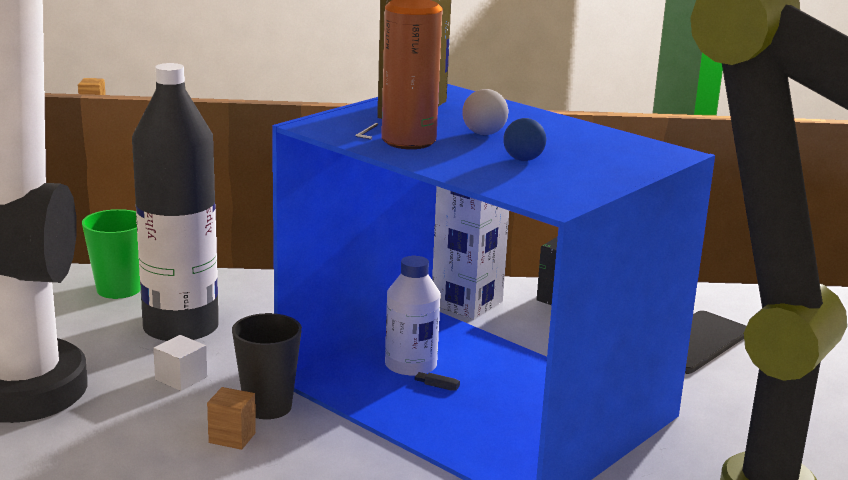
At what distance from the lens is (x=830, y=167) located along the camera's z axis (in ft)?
6.254

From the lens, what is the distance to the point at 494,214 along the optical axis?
144.1 cm

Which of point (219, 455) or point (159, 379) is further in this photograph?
point (159, 379)

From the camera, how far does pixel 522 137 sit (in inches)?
43.41

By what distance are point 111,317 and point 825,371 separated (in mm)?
833

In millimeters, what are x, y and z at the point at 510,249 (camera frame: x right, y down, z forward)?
(140, 15, 1954)

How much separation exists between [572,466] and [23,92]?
62.4 centimetres

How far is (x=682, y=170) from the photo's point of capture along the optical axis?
112.1 cm

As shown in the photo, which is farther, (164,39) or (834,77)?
(164,39)

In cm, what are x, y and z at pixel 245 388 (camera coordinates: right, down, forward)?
(-18.1, 15.1, 123.0)

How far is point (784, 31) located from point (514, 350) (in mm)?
538

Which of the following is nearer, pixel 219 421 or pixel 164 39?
pixel 219 421

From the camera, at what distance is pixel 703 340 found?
1.422 metres

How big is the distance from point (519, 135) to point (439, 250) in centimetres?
38.5

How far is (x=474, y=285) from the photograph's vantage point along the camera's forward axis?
1451 mm

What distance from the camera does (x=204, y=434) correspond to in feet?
3.964

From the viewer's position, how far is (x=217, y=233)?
1.937m
